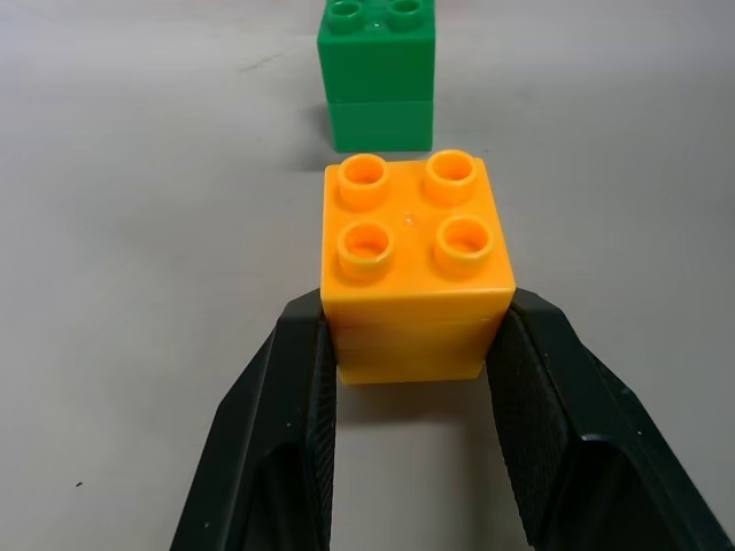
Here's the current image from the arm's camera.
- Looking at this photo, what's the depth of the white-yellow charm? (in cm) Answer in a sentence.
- This image doesn't seem to have a white-yellow charm in it.
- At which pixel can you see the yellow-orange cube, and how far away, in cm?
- (416,269), 7.6 centimeters
